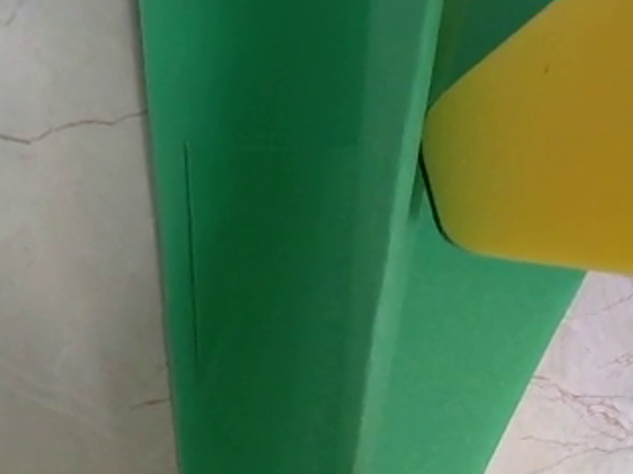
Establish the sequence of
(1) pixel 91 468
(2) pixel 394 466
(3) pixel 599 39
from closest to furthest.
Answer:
1. (3) pixel 599 39
2. (1) pixel 91 468
3. (2) pixel 394 466

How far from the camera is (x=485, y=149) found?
76 millimetres

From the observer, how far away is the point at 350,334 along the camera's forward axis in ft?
0.349

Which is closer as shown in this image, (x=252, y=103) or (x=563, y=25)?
(x=563, y=25)

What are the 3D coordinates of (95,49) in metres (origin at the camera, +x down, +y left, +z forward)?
(-0.021, 0.025, 0.090)

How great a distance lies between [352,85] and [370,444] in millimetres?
50

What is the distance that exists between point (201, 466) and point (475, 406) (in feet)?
0.175

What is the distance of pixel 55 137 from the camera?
8.6 cm

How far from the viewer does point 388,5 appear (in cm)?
11.5

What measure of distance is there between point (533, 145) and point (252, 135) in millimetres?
41

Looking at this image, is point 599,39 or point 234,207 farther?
point 234,207

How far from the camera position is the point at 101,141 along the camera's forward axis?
9.0cm

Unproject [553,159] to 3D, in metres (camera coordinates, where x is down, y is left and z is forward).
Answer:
(-0.007, -0.021, 0.070)

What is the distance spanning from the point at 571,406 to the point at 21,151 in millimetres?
112

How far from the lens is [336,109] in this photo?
109 millimetres

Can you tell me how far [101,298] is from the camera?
88 millimetres

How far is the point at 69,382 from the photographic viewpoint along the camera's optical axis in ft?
0.279

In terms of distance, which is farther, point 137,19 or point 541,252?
point 137,19

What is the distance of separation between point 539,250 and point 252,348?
41 mm

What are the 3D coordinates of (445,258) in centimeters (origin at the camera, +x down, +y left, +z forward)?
(0.3, -2.0, 12.4)

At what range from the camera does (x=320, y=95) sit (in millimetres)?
108

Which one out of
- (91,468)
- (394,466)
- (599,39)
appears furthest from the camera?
(394,466)
